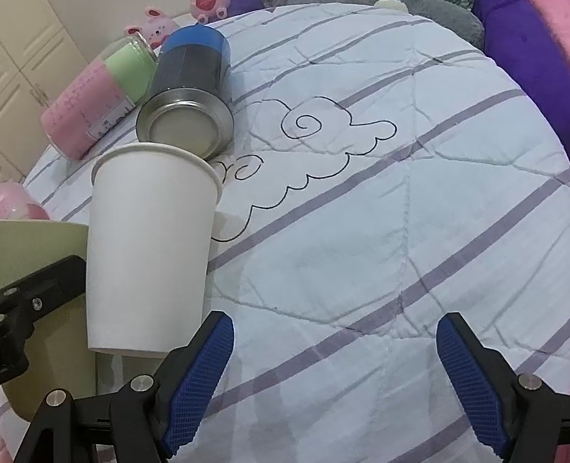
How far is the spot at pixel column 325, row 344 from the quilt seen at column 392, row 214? Roughly 6.9 cm
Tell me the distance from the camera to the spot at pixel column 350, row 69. Roughly 21.8 cm
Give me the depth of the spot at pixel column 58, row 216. Roughly 25.0 cm
